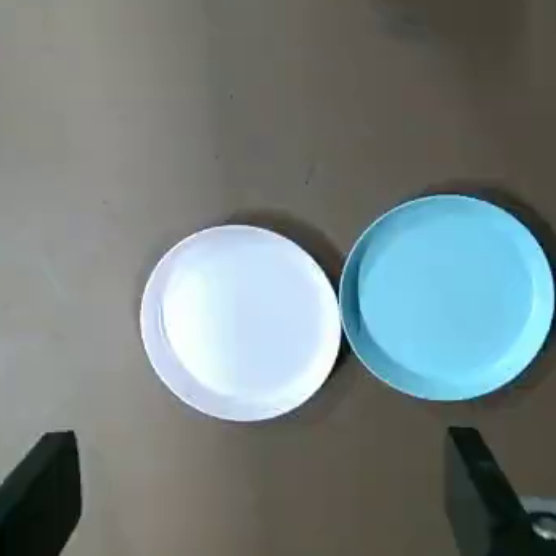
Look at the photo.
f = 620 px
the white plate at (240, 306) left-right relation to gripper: Left
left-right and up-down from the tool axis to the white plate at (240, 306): Left 4.9cm and down 7.6cm
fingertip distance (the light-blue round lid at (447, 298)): 41.9cm
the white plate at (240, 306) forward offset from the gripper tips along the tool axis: 41.2cm
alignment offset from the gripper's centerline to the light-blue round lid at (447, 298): Right 13.7cm and down 6.3cm
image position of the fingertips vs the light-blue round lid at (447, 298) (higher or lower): Lower
